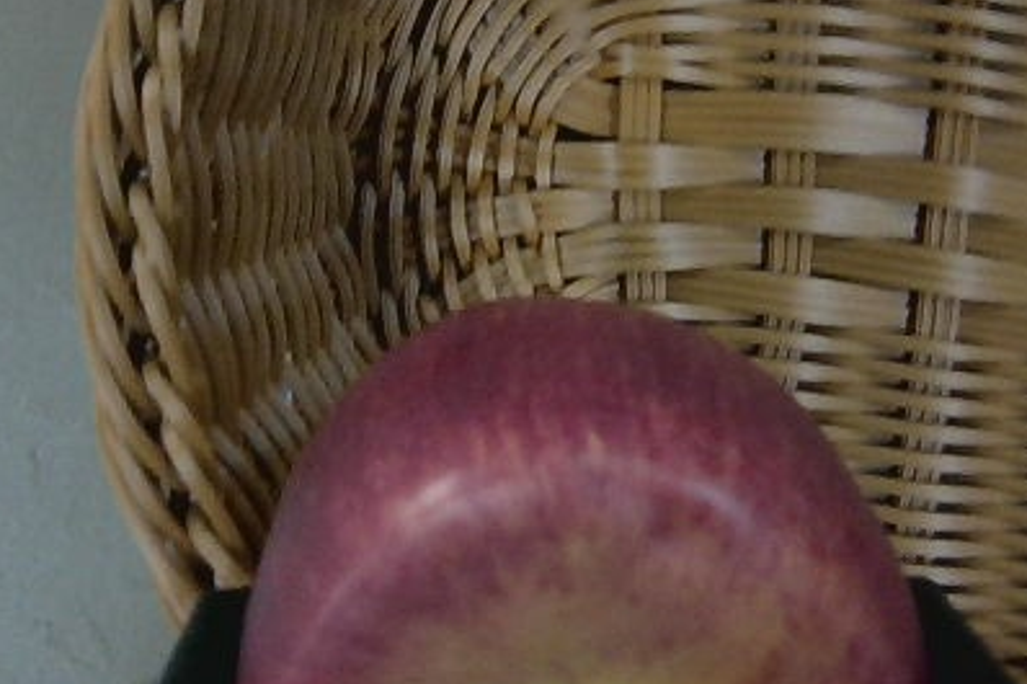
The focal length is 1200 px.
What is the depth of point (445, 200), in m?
0.23
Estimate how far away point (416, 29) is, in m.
0.22
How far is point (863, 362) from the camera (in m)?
0.23
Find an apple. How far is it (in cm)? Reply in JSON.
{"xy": [579, 571], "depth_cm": 11.4}
